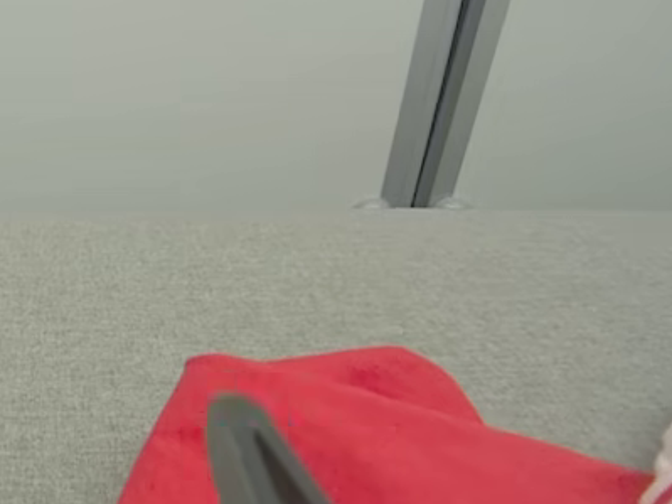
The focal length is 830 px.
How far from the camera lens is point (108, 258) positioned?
356 millimetres

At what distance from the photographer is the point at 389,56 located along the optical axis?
2.313 feet

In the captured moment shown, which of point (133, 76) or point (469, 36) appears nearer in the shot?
point (133, 76)

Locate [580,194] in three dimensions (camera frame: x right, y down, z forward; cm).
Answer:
(20.0, -4.5, 81.4)

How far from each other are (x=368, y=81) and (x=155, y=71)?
0.551 feet

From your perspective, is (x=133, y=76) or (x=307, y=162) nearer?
(x=133, y=76)

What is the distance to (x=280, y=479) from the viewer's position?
0.09 metres

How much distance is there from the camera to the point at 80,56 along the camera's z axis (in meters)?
0.64

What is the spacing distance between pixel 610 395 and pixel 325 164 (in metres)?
0.46

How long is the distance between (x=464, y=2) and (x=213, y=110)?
20.3 centimetres

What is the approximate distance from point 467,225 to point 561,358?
0.417ft

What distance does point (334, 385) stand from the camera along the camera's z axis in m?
0.22

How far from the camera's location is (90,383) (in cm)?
26.3

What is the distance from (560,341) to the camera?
13.01 inches

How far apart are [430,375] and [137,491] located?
10.2 centimetres

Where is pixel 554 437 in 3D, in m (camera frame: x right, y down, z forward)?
(0.064, 0.057, 0.275)

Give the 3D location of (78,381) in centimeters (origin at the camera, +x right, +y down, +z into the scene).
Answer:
(-8.2, 4.2, 26.2)

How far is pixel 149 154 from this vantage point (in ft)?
2.25

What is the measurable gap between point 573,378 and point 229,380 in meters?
0.14

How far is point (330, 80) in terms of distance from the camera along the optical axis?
700 millimetres

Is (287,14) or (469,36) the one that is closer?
(287,14)
